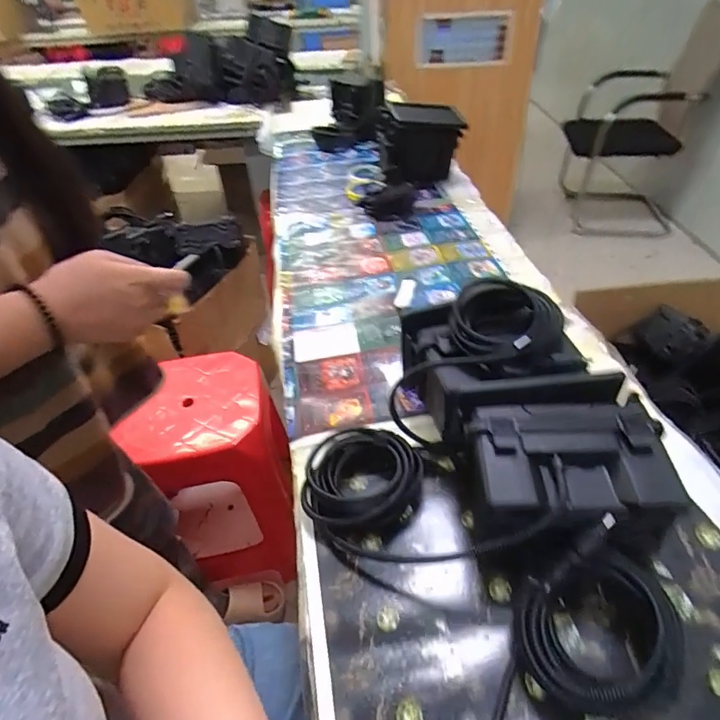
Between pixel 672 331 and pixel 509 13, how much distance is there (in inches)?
60.05

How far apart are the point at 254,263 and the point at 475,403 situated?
1079 millimetres

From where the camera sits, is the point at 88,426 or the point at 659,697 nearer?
the point at 659,697

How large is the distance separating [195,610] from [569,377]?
1.214 feet

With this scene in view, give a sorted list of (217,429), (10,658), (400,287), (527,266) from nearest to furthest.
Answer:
1. (10,658)
2. (400,287)
3. (527,266)
4. (217,429)

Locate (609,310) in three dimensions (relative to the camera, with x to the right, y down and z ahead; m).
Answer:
(0.549, -0.107, 1.001)

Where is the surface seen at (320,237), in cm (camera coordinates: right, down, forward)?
(-7.7, -24.4, 93.8)

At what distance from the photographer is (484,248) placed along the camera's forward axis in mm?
837

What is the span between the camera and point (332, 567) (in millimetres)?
435

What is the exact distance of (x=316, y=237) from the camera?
945 millimetres

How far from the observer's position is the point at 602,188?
97.95 inches

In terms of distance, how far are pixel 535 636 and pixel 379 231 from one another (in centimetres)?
76.0

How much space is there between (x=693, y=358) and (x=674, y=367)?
36mm

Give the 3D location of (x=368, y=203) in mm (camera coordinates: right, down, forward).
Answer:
(20, -320, 961)

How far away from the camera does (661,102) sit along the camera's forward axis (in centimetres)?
199.8

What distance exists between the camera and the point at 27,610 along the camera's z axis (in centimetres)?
20.3

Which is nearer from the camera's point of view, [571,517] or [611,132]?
[571,517]

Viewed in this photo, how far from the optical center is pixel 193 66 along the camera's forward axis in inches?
66.58

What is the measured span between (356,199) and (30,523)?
90.5 centimetres

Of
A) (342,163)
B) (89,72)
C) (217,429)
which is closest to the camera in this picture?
(217,429)

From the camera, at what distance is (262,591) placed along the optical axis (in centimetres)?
105.4

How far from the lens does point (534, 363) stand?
0.46m
